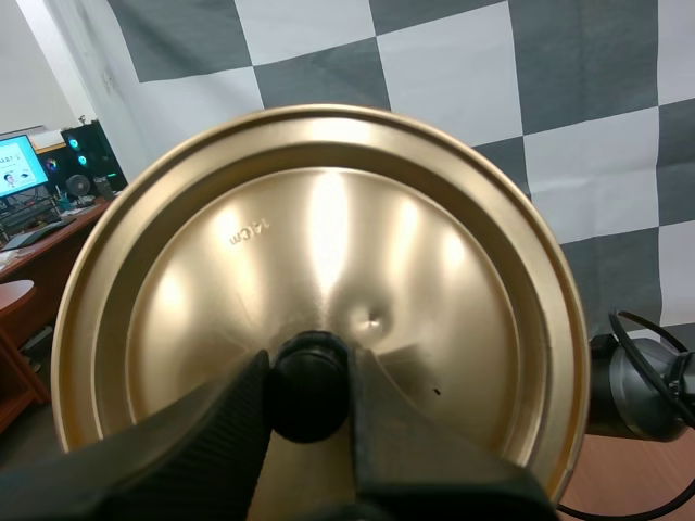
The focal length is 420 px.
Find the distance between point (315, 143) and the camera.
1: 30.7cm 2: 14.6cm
2: 14.6cm
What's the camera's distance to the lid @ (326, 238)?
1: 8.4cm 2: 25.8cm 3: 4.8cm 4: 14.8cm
4: 14.8cm
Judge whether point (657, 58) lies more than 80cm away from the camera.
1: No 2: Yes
1: No
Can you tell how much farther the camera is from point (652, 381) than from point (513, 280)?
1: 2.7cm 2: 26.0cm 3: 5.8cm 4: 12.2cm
4: 12.2cm
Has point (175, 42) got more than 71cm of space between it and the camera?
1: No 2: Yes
1: No
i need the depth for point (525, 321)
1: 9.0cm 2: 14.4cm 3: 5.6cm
2: 14.4cm
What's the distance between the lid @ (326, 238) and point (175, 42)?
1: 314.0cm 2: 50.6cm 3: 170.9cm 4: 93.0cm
2: 50.6cm
